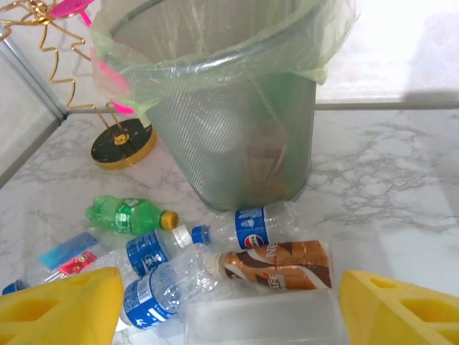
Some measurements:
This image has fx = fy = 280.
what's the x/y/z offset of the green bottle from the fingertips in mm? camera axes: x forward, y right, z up (350, -152, -28)
